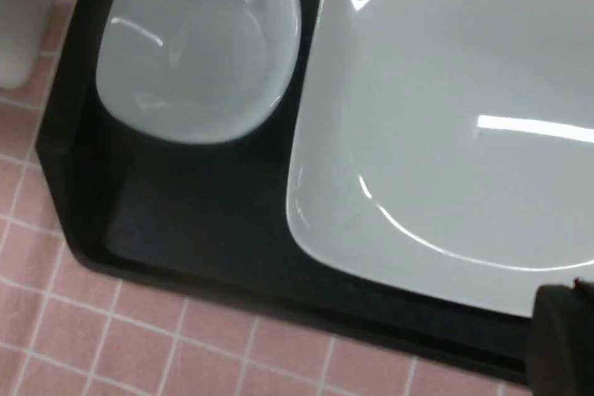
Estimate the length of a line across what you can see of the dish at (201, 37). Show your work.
Actual span: about 12.7 cm
Opposite edges: (106, 24), (295, 60)
Span in the image = sqrt((295 - 106)^2 + (60 - 24)^2) = 192 px
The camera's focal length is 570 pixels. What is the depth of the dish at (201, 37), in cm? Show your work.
Depth = focal length * actual span / span in the image = 570 * 12.7 / 192 = 37.7 cm
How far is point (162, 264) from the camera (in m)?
0.363
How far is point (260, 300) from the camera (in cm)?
34.5
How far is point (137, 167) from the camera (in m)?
0.376
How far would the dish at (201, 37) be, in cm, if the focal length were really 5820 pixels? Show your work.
Depth = focal length * actual span / span in the image = 5820 * 12.7 / 192 = 385.0 cm
